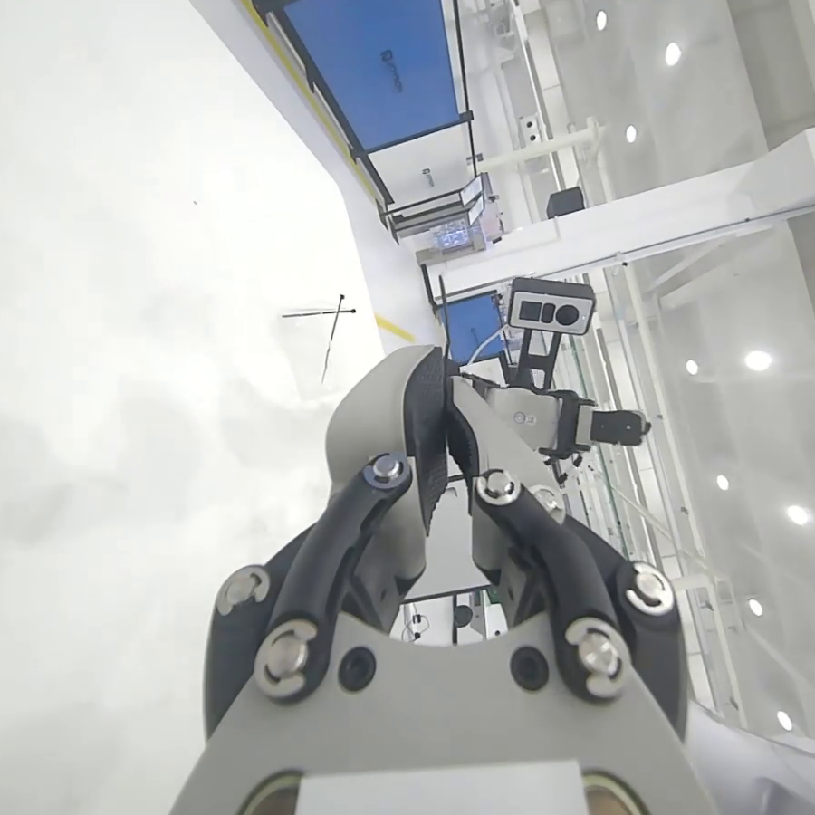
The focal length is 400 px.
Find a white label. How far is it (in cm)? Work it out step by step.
Pixel: (512, 794)
Edge pixels: (299, 795), (583, 795)
Span in pixels = 583 - 299 = 284 px
True span ≈ 3.5 cm
Distance from the camera = focal length * true span / span in pixels = 400 * 3.5 / 284 = 4.9 cm
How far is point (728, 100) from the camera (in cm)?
362.1
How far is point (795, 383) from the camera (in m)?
3.52
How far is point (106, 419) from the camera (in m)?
0.20
